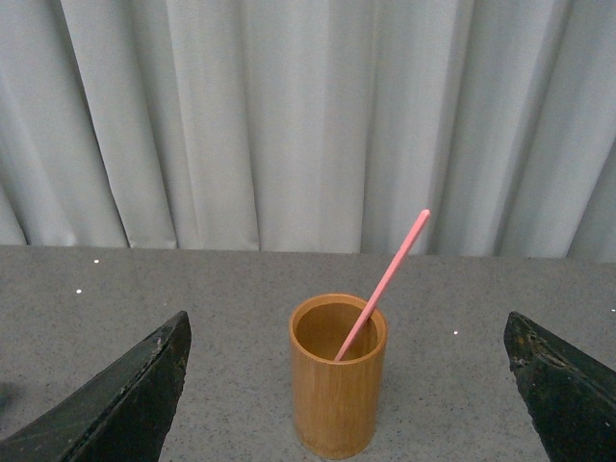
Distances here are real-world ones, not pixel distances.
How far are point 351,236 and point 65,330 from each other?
0.428m

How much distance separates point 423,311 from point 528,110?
31.7 centimetres

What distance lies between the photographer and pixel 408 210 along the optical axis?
62.2cm

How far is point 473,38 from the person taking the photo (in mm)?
522

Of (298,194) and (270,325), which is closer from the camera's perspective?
(270,325)

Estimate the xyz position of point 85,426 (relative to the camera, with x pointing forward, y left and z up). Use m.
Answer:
(0.062, 0.037, -0.031)

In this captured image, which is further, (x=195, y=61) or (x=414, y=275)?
(x=414, y=275)

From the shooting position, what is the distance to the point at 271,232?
65.5cm

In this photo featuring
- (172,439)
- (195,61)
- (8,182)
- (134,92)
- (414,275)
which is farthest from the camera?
(8,182)

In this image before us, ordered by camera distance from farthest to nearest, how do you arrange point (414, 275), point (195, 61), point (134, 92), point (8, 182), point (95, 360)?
point (8, 182), point (414, 275), point (134, 92), point (195, 61), point (95, 360)

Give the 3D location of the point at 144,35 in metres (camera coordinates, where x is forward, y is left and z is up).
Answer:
(0.505, 0.218, 0.267)

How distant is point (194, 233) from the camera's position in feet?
2.114

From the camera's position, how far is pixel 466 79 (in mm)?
551

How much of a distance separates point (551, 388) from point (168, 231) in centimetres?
62.8

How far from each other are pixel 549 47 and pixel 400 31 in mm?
193

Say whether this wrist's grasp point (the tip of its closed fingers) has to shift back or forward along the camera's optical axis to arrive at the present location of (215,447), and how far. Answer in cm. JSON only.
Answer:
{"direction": "forward", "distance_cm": 25.7}

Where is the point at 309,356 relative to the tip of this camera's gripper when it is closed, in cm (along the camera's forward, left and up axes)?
(19.1, 0.7, -6.9)

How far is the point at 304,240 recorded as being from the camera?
2.106ft

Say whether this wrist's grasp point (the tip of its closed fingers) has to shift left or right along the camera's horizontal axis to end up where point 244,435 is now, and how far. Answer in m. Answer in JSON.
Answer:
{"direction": "left", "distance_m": 0.069}

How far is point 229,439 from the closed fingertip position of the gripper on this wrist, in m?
0.325

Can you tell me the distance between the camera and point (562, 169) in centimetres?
59.2

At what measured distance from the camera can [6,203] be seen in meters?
0.637

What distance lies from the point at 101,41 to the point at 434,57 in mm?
425

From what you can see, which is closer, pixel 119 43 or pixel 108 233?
pixel 119 43

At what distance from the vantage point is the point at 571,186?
23.28 inches

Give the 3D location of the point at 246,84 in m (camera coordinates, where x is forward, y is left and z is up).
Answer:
(0.537, 0.087, 0.213)

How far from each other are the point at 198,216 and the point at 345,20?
0.352m
